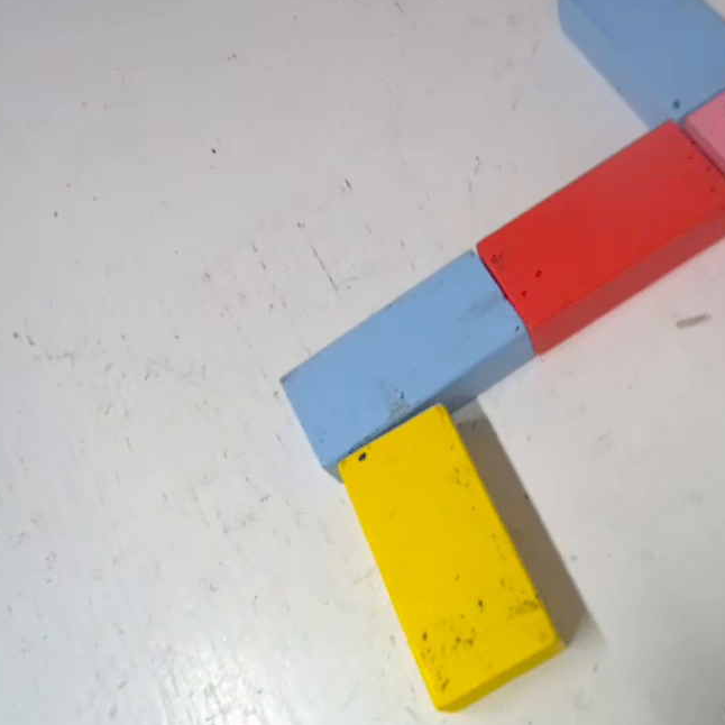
Sanity check: how long is the yellow block really? 0.061 m
Ignore everything else; how wide is the yellow block? 0.030 m
